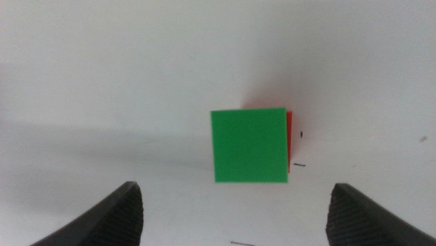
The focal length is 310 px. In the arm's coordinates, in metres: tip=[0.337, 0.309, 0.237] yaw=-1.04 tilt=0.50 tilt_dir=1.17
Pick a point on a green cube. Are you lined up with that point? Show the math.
Green cube: pixel (250, 146)
Spot straight below the gripper: (273, 173)
Offset right in the picture ≈ -0.015 m
Offset up in the picture ≈ 0.019 m
Picture right, in the arm's axes = (cos(yaw), sin(yaw)) = (cos(-1.04), sin(-1.04)) = (0.506, -0.862)
Picture up, in the arm's axes = (-sin(yaw), cos(yaw)) = (0.862, 0.506)
Move = offset right × picture right + offset up × picture up = -0.015 × (0.506, -0.862) + 0.019 × (0.862, 0.506) = (0.009, 0.023) m
Goal = tip + move = (0.337, 0.309) + (0.009, 0.023) = (0.346, 0.332) m
Distance to move = √(0.009² + 0.023²) = 0.025 m
Lined up (within 0.02 m)? 0.025 ≥ 0.02, so no
